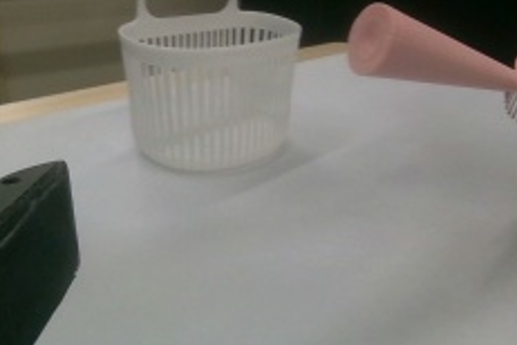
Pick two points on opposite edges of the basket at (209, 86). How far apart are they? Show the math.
Physical span ≈ 12.4 cm
Edge pixels: (120, 53), (294, 75)
Span in the image = √((294 − 120)² + (75 − 53)²) = 175 px
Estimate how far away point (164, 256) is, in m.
0.269
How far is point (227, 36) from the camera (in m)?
0.408
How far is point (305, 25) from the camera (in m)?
1.598
